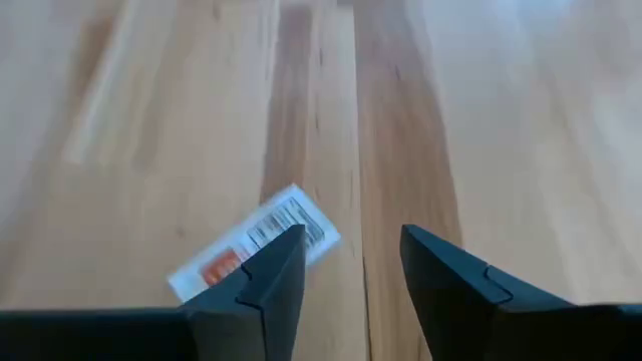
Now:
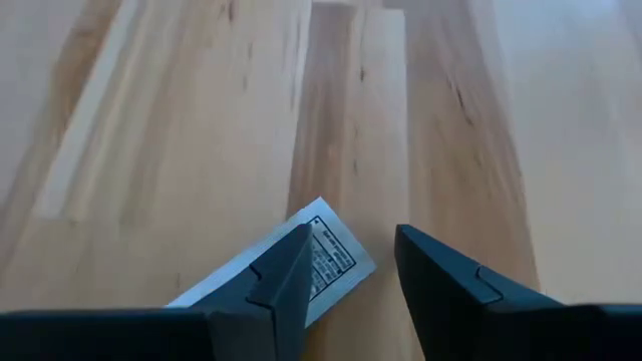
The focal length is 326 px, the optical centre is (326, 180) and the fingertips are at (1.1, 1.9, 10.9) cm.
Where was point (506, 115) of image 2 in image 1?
[435, 96]
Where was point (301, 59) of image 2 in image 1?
[272, 50]
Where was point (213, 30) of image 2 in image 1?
[202, 26]
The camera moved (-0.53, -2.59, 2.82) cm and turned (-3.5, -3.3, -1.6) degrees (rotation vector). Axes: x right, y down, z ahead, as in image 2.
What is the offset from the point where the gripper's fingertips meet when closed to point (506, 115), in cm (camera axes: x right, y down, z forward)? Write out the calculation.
Same point in image 1: (435, 96)
Lens distortion: small
Without the rotation = (435, 96) rotated by (3.5, 3.3, 1.6) degrees = (461, 76)
Disparity in x = 461 - 506 = -45 px
Pixels from centre = 461 - 326 = 135 px
Depth = (focal length · move right - pixels from centre · move ahead) / disparity = (326 · (-0.53) - 135 · 2.82) / (-45) = (-172.78 - 380.7) / (-45) = -553.48 / (-45) = 12.3 cm
Right of the camera = (x - centre x) · depth / focal length = (506 - 326) · 12.3 / 326 = 6.8 cm
Down from the camera = (y - centre y) · depth / focal length = (115 - 180) · 12.3 / 326 = -2.5 cm
Offset = (right, down, depth) - fingertips = (6.8, -2.5, 12.3) - (1.1, 1.9, 10.9) = (5.7, -4.4, 1.4) cm
Between the fingers? no
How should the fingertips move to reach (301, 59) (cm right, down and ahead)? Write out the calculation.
Same point in image 1: (272, 50)
Lens distortion: small
Without the rotation = (272, 50) rotated by (3.5, 3.3, 1.6) degrees = (294, 26)
Disparity in y = 26 - 59 = -33 px
Pixels from centre = 26 - 180 = -154 px
Depth = (focal length · move down - pixels from centre · move ahead) / disparity = (326 · (-2.59) - (-154) · 2.82) / (-33) = (-844.34 - (-434.28)) / (-33) = -410.06 / (-33) = 12.4 cm
Right of the camera = (x - centre x) · depth / focal length = (301 - 326) · 12.4 / 326 = -1.0 cm
Down from the camera = (y - centre y) · depth / focal length = (59 - 180) · 12.4 / 326 = -4.6 cm
Offset = (right, down, depth) - fingertips = (-1.0, -4.6, 12.4) - (1.1, 1.9, 10.9) = (-2.1, -6.5, 1.5) cm
Between the fingers? no
